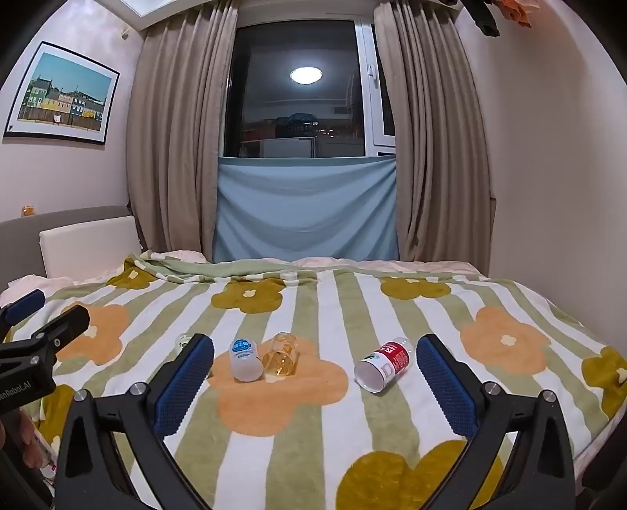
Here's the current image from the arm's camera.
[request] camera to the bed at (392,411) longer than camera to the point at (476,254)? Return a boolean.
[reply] false
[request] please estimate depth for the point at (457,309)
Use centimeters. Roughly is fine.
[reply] Roughly 58 centimeters.
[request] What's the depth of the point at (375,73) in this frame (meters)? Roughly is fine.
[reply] I'd estimate 1.07 meters.
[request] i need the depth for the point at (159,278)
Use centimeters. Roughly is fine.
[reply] 83 centimeters or so.
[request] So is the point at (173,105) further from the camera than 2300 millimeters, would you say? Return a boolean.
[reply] false
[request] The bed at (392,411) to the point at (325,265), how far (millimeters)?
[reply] About 784 millimeters.
